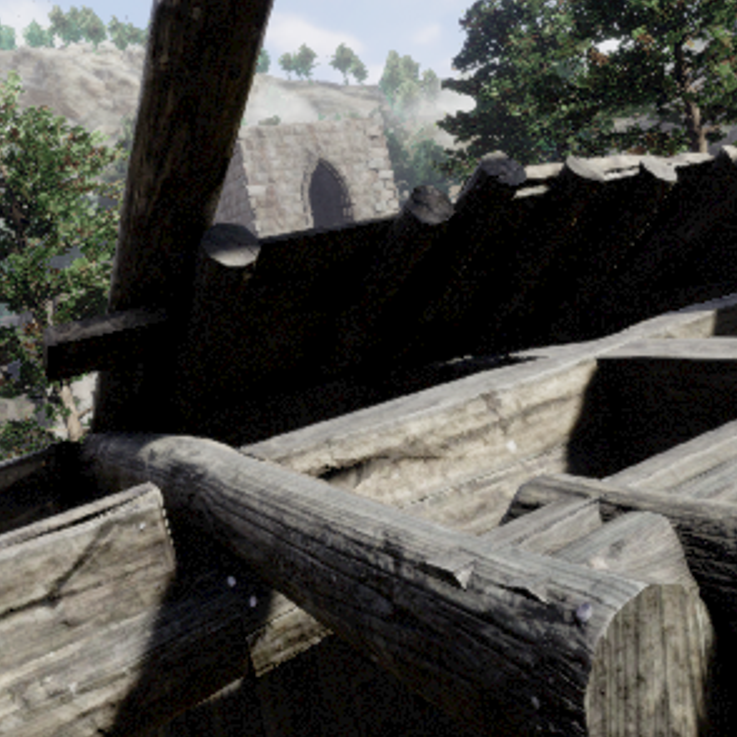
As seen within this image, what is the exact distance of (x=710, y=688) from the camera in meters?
1.70

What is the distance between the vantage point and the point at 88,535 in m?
3.23

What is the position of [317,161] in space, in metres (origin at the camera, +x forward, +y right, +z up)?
(29.05, -1.89, 7.72)

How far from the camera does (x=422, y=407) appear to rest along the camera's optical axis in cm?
397

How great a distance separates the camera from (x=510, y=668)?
1.70 meters

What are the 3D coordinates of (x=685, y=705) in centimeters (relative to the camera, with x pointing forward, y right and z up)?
(166, 63, -65)

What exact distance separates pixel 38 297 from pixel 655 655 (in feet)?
48.1

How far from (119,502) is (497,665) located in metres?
2.19

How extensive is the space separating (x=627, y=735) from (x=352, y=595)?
894 millimetres

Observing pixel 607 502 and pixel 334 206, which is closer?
pixel 607 502

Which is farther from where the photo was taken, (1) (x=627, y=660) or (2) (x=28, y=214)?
(2) (x=28, y=214)

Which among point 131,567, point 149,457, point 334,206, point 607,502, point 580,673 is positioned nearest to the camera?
point 580,673

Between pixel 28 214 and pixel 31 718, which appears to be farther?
pixel 28 214

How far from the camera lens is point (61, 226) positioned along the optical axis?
14.7 meters

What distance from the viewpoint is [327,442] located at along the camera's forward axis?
12.0 ft

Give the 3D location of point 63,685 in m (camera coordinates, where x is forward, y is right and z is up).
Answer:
(3.16, -1.08, -1.10)

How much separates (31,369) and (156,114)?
12161 millimetres

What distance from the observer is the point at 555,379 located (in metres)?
4.28

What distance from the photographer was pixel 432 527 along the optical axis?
7.28 ft

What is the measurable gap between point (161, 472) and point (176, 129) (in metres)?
1.71

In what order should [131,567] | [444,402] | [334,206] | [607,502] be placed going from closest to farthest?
[607,502] → [131,567] → [444,402] → [334,206]

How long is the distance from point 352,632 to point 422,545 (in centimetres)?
45

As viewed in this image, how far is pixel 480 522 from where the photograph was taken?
13.1 feet
